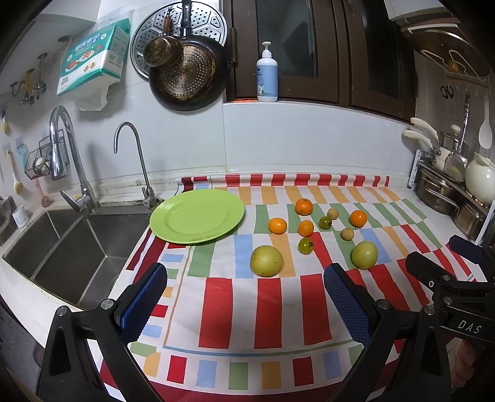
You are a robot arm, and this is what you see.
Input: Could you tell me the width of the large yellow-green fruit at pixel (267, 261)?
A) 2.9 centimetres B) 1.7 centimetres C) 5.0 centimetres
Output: C
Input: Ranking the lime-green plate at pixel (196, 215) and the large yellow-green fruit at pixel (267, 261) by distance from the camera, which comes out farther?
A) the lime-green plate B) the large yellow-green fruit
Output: A
